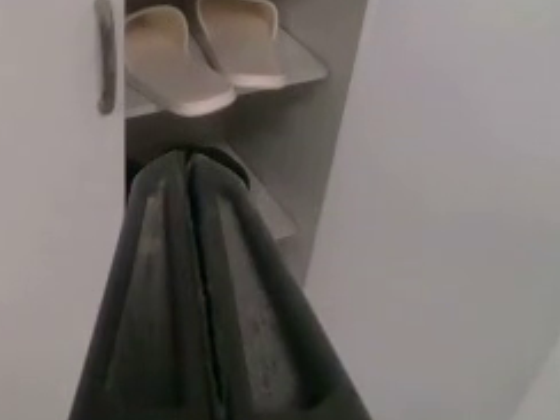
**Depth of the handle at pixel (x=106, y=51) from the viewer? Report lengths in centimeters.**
49.9cm.

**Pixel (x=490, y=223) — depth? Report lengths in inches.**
26.5in.

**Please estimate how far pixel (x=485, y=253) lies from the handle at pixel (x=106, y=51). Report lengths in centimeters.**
37.4cm.

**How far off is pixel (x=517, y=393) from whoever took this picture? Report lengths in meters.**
0.747m.

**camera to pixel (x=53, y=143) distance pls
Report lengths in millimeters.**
531mm.

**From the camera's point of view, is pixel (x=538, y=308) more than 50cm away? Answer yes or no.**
Yes.

